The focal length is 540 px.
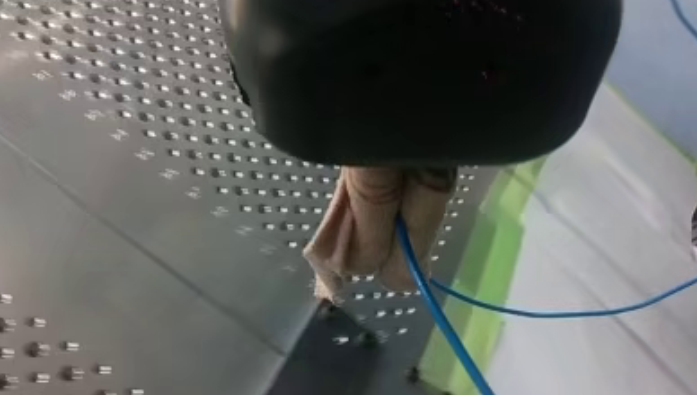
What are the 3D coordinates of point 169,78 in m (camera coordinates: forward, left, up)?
(0.409, 0.131, 0.088)

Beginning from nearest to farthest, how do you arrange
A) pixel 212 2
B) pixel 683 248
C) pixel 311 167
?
pixel 311 167
pixel 212 2
pixel 683 248

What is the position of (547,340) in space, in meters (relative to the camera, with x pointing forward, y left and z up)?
(0.460, -0.169, -0.122)

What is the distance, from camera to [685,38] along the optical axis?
3.424ft

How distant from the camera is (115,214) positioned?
1.082ft

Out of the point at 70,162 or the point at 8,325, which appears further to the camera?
the point at 70,162

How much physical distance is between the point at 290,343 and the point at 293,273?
0.050m

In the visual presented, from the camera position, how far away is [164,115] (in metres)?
0.387

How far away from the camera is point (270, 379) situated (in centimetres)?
31.8

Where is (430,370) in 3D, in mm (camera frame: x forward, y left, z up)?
(380, -58, -122)

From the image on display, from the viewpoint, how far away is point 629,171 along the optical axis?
72.6cm

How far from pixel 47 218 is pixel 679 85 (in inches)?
40.01

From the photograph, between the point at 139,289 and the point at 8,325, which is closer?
the point at 8,325

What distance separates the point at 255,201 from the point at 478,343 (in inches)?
7.92

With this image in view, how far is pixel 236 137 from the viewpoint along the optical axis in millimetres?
409

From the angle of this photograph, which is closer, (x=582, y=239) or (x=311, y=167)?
(x=311, y=167)

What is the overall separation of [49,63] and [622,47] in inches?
35.11

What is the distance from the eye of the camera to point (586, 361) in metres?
0.472

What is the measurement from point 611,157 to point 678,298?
0.198 m

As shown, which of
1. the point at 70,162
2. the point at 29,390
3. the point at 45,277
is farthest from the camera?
the point at 70,162

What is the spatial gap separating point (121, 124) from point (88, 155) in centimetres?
3.4

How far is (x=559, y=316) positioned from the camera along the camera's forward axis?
0.479 m

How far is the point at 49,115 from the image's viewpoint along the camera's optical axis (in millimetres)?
344
